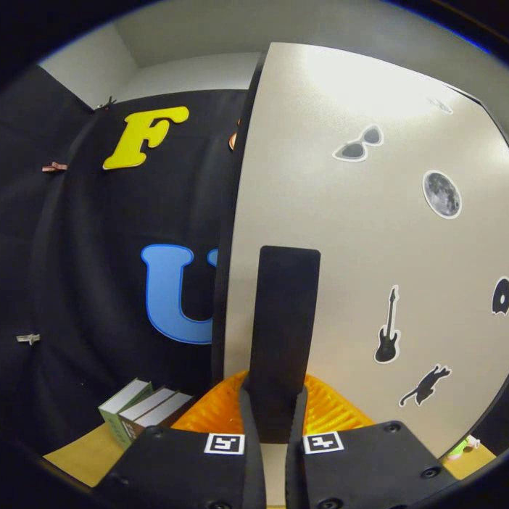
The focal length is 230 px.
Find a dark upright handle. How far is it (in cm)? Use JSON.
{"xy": [282, 325], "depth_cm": 10.9}
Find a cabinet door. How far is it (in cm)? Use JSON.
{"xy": [383, 239], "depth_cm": 14.8}
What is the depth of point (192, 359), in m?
0.595
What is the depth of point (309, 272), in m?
0.108
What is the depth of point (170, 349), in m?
0.594
